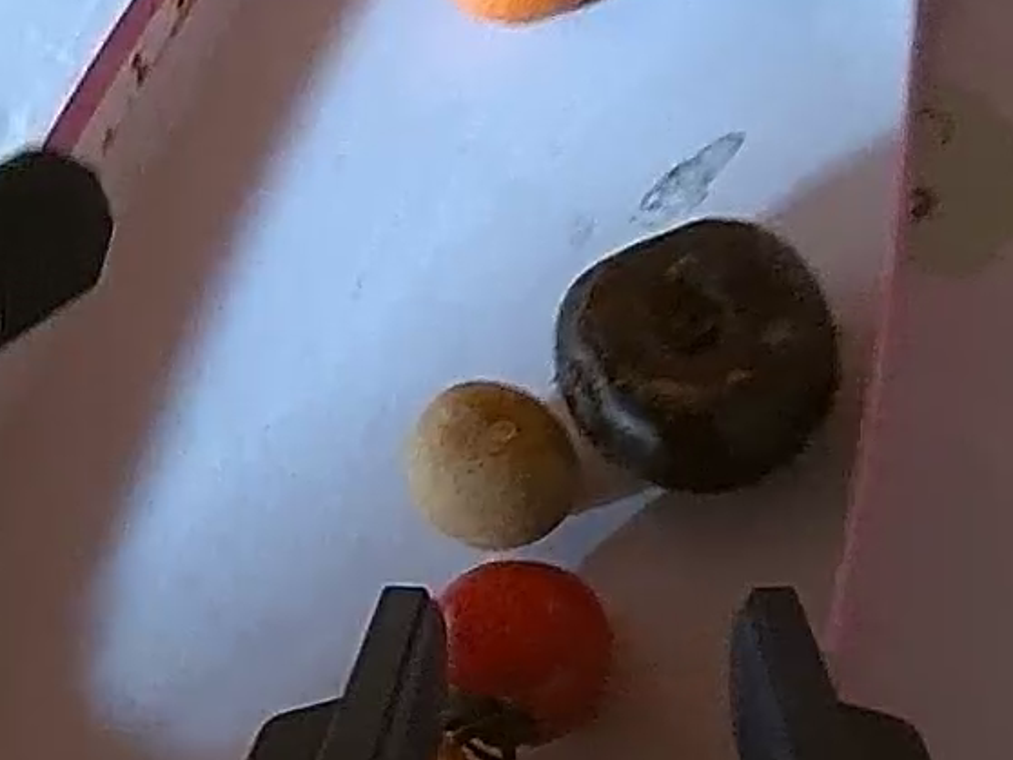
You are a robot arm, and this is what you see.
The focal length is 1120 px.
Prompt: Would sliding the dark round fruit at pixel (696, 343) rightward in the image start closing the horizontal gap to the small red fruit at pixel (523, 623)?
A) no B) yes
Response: A) no

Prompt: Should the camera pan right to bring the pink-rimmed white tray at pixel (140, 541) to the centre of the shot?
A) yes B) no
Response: B) no

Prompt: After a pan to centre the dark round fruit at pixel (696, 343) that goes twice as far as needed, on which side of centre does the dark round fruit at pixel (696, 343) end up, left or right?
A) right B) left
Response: B) left

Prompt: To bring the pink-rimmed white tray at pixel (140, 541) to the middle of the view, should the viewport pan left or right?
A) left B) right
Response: A) left

